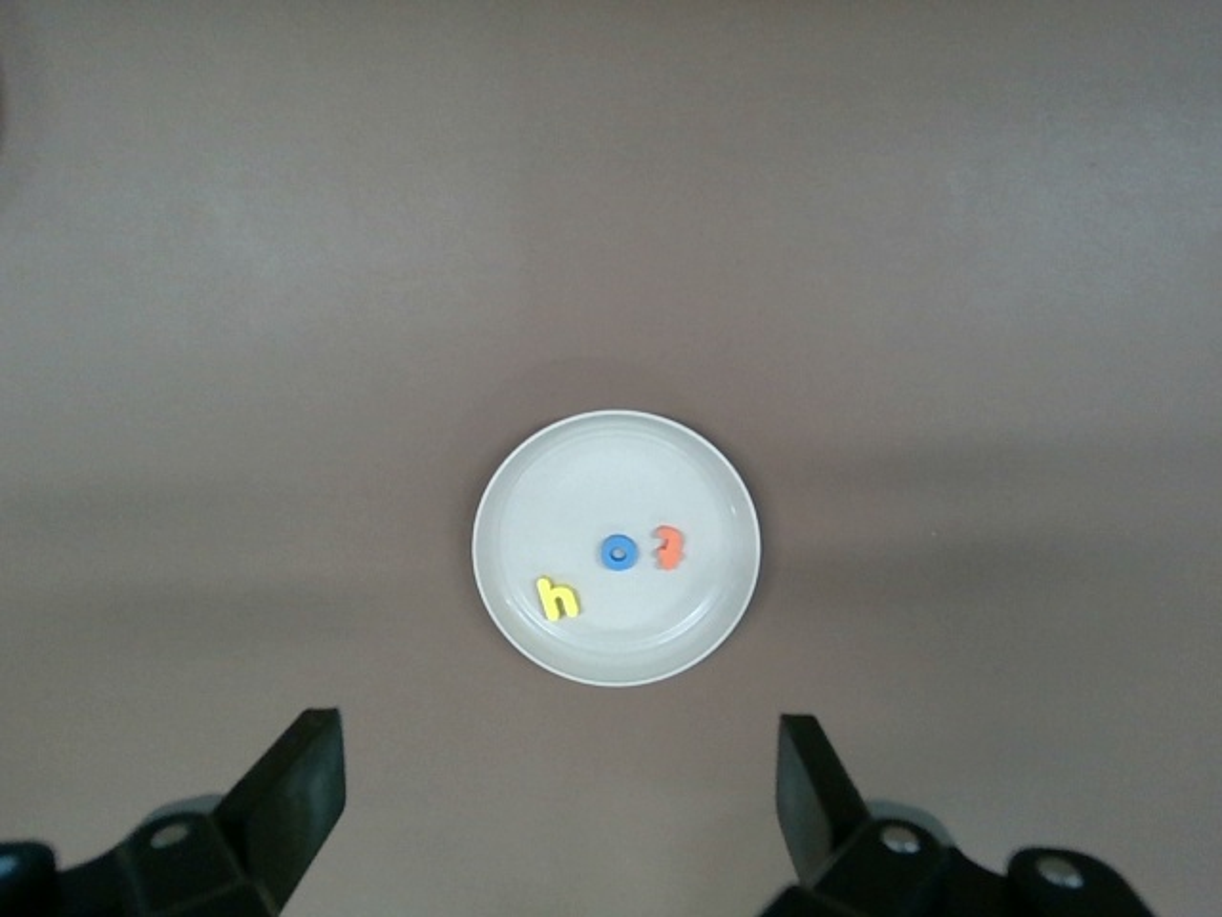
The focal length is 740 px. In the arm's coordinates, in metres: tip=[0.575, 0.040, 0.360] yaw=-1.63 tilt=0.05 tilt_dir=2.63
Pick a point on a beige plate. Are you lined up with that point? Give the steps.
Beige plate: at (611, 469)
Where the gripper would land: (607, 463)
Offset right in the image ≈ 0.004 m
Offset up in the image ≈ -0.004 m
Image right, in the arm's axes = (cos(yaw), sin(yaw)) = (cos(-1.63), sin(-1.63)) = (-0.059, -0.998)
Image up, in the arm's axes = (-sin(yaw), cos(yaw)) = (0.998, -0.059)
Move = offset right × image right + offset up × image up = 0.004 × (-0.059, -0.998) + (-0.004) × (0.998, -0.059) = (-0.004, -0.004) m
Goal = tip + move = (0.575, 0.040) + (-0.004, -0.004) = (0.571, 0.036) m
Distance to move = √((-0.004)² + (-0.004)²) = 0.006 m
Lined up (within 0.02 m)? 0.006 < 0.02, so yes
